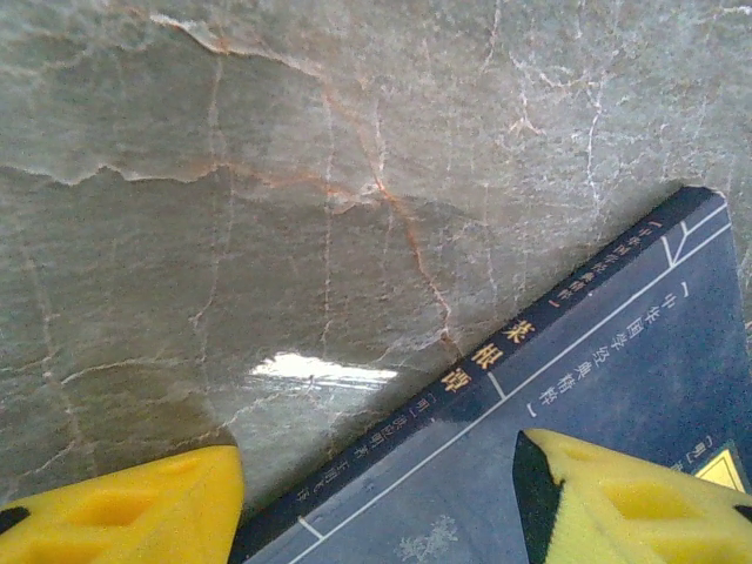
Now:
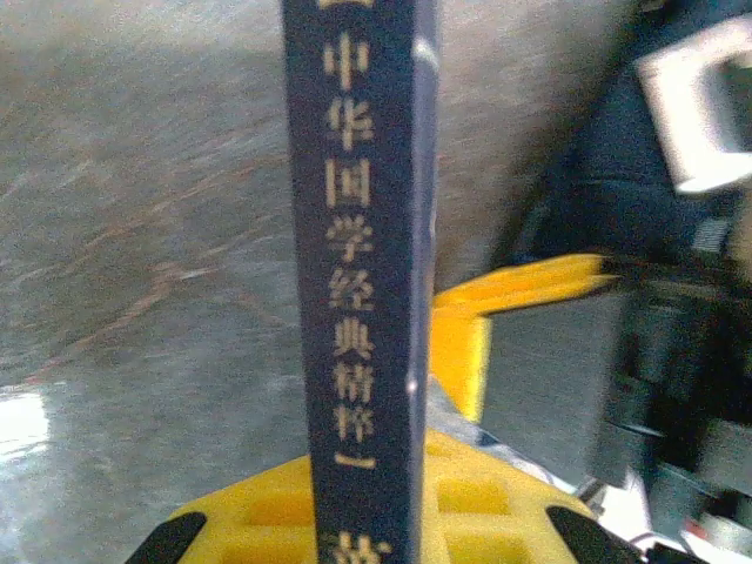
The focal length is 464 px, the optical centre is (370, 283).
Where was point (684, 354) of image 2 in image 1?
out of view
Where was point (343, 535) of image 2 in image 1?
moved
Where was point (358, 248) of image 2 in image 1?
moved
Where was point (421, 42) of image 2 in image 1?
moved
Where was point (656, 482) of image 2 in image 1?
out of view
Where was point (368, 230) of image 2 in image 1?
moved
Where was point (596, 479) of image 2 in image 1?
out of view
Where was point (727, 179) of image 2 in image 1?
out of view
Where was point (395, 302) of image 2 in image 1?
moved
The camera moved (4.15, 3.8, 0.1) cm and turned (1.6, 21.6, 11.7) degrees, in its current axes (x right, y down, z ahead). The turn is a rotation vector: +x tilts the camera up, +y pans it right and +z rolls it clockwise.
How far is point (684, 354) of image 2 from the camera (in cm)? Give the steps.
In image 1: out of view, so can't triangulate
Estimated depth ~ 11.8 cm
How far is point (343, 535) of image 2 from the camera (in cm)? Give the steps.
In image 1: it moved, so can't triangulate
Estimated depth ~ 5.0 cm
